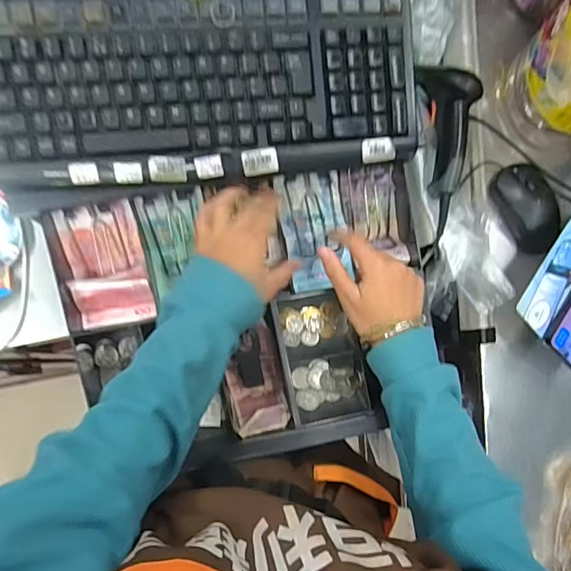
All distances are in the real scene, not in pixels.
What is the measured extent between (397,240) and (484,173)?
15.2 cm

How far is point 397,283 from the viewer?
0.467 meters

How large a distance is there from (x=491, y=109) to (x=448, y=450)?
47.4cm

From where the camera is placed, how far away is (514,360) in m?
0.605

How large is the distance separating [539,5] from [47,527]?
0.765m

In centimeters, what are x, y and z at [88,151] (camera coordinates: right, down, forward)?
(-17.0, -11.1, 47.4)

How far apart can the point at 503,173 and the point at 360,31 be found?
0.850ft

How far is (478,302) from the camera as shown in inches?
23.08

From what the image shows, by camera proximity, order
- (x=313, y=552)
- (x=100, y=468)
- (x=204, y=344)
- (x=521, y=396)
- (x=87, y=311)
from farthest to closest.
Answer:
(x=521, y=396) > (x=87, y=311) > (x=204, y=344) > (x=100, y=468) > (x=313, y=552)

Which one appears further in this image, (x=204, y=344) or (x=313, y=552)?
(x=204, y=344)

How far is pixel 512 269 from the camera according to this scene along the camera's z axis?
2.005 feet

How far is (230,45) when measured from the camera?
18.97 inches

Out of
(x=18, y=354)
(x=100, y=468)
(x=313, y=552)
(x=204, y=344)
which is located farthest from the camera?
(x=18, y=354)

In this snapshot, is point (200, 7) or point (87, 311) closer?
point (200, 7)

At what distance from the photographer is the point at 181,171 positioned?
0.488m

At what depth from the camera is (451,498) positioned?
14.99 inches

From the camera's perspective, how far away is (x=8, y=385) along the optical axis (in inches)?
52.30

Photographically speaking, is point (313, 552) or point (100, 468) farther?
point (100, 468)

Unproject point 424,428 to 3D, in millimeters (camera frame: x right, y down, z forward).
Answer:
(123, 127, 412)

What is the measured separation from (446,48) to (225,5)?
31.2 centimetres

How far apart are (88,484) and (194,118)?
1.055ft

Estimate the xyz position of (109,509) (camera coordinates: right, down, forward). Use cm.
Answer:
(-12.4, 15.9, 33.3)

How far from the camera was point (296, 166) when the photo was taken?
0.505m
